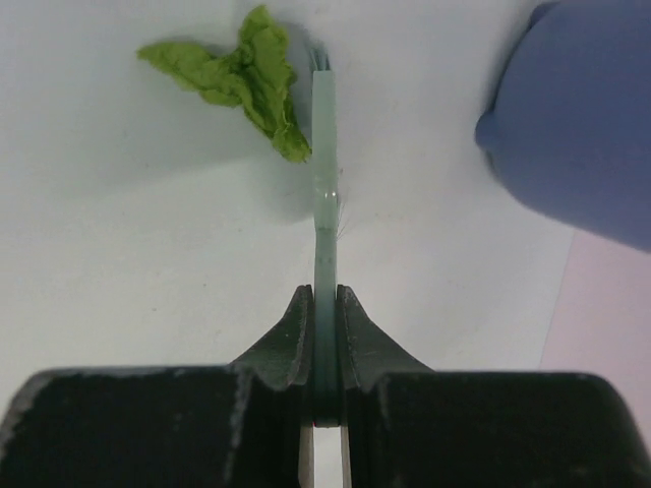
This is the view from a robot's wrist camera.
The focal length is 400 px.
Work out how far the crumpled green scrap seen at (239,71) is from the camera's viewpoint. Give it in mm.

215 millimeters

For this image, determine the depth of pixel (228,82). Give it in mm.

212 millimeters

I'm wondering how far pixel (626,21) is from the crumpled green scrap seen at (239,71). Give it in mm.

270 millimeters

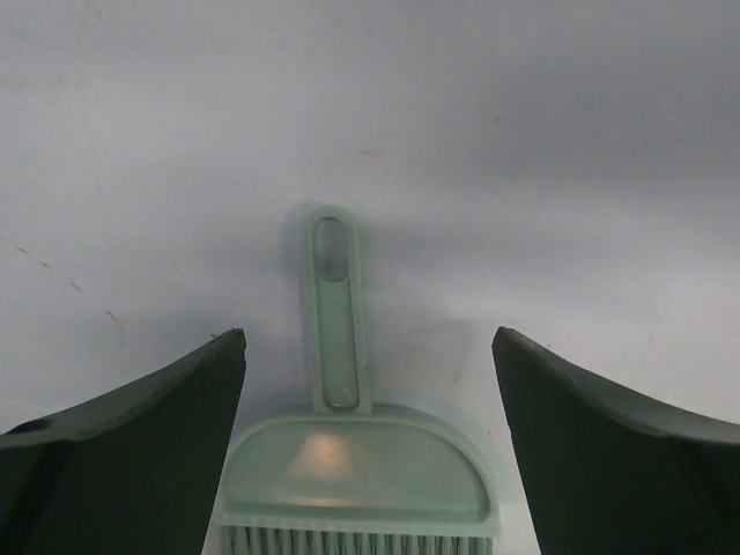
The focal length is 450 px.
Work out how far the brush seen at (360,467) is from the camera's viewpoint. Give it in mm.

186 millimeters

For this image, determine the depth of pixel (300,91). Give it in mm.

160 millimeters

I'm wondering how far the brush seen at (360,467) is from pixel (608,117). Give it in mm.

161 millimeters

